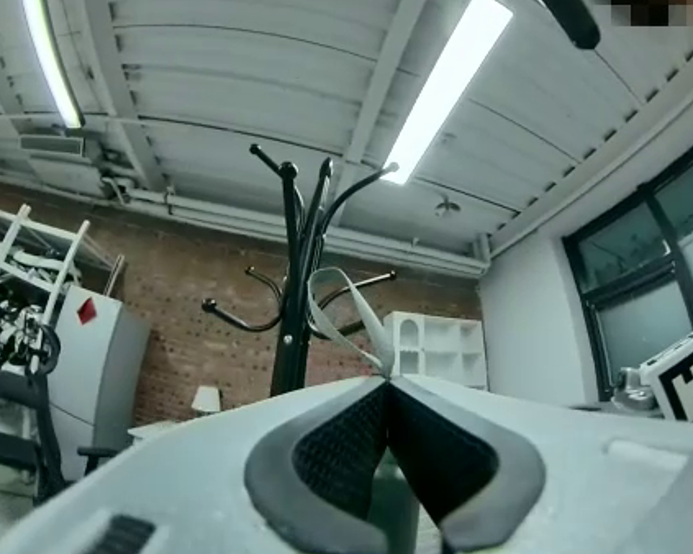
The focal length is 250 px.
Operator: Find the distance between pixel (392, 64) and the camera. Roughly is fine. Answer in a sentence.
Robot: That's 3 ft.
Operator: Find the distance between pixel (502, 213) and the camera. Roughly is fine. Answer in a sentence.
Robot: That's 7 ft.
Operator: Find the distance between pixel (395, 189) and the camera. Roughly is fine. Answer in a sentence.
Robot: That's 7 ft.
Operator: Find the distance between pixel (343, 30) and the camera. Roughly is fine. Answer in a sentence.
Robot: That's 3 ft.
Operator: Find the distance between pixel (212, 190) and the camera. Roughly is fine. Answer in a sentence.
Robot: That's 8 ft.
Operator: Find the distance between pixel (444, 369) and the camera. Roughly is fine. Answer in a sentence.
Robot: That's 7 ft.
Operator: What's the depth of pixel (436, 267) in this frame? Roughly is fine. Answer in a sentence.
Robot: It's roughly 9 ft from the lens.
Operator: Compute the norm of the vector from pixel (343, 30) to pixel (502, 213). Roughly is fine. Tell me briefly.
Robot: Approximately 7 ft.
